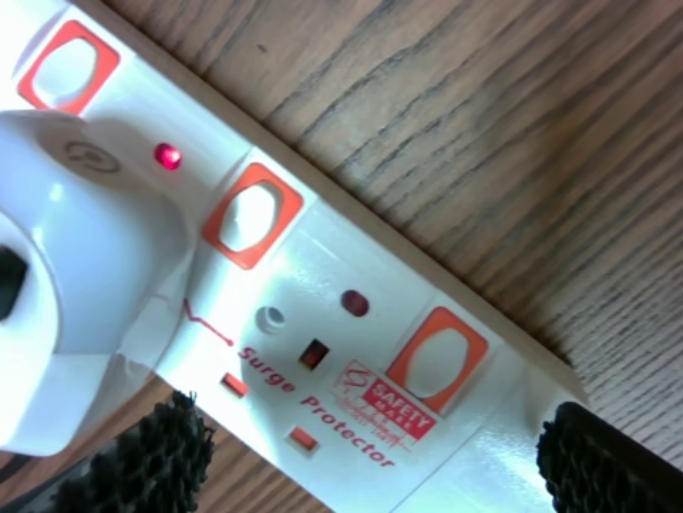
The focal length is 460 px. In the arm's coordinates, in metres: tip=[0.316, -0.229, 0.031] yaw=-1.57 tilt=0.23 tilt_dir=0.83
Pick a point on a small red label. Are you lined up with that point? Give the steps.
Small red label: at (383, 398)
Going straight down, the gripper lands at: (393, 389)
Gap right in the picture ≈ -0.003 m
Gap up in the picture ≈ -0.003 m
Picture right, in the arm's axes = (cos(yaw), sin(yaw)) = (cos(-1.57), sin(-1.57)) = (0.001, -1.000)
Picture up, in the arm's axes = (-sin(yaw), cos(yaw)) = (1.000, 0.001)
Move = gap right × picture right + gap up × picture up = -0.003 × (0.001, -1.000) + (-0.003) × (1.000, 0.001) = (-0.003, 0.003) m
Target = tip + move = (0.316, -0.229) + (-0.003, 0.003) = (0.313, -0.226) m
Distance to move = √((-0.003)² + 0.003²) = 0.004 m
Lined up (within 0.02 m)? 0.004 < 0.02, so yes
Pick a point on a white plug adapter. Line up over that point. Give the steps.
White plug adapter: at (41, 193)
Going straight down, the gripper lands at: (393, 389)
Gap right in the picture ≈ -0.056 m
Gap up in the picture ≈ 0.048 m
Picture right, in the arm's axes = (cos(yaw), sin(yaw)) = (cos(-1.57), sin(-1.57)) = (0.001, -1.000)
Picture up, in the arm's axes = (-sin(yaw), cos(yaw)) = (1.000, 0.001)
Move = gap right × picture right + gap up × picture up = -0.056 × (0.001, -1.000) + 0.048 × (1.000, 0.001) = (0.048, 0.056) m
Target = tip + move = (0.316, -0.229) + (0.048, 0.056) = (0.364, -0.173) m
Distance to move = √(0.048² + 0.056²) = 0.074 m
Already lined up (within 0.02 m)? 0.074 ≥ 0.02, so no
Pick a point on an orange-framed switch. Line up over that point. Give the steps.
Orange-framed switch: at (261, 205)
Going straight down, the gripper lands at: (393, 389)
Gap right in the picture ≈ -0.032 m
Gap up in the picture ≈ 0.041 m
Picture right, in the arm's axes = (cos(yaw), sin(yaw)) = (cos(-1.57), sin(-1.57)) = (0.001, -1.000)
Picture up, in the arm's axes = (-sin(yaw), cos(yaw)) = (1.000, 0.001)
Move = gap right × picture right + gap up × picture up = -0.032 × (0.001, -1.000) + 0.041 × (1.000, 0.001) = (0.041, 0.032) m
Target = tip + move = (0.316, -0.229) + (0.041, 0.032) = (0.357, -0.197) m
Distance to move = √(0.041² + 0.032²) = 0.052 m
Already lined up (within 0.02 m)? 0.052 ≥ 0.02, so no
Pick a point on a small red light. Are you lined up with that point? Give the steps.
Small red light: at (168, 156)
Going straight down, the gripper lands at: (393, 389)
Gap right in the picture ≈ -0.054 m
Gap up in the picture ≈ 0.052 m
Picture right, in the arm's axes = (cos(yaw), sin(yaw)) = (cos(-1.57), sin(-1.57)) = (0.001, -1.000)
Picture up, in the arm's axes = (-sin(yaw), cos(yaw)) = (1.000, 0.001)
Move = gap right × picture right + gap up × picture up = -0.054 × (0.001, -1.000) + 0.052 × (1.000, 0.001) = (0.052, 0.054) m
Target = tip + move = (0.316, -0.229) + (0.052, 0.054) = (0.368, -0.175) m
Distance to move = √(0.052² + 0.054²) = 0.075 m
Lined up (within 0.02 m)? 0.075 ≥ 0.02, so no
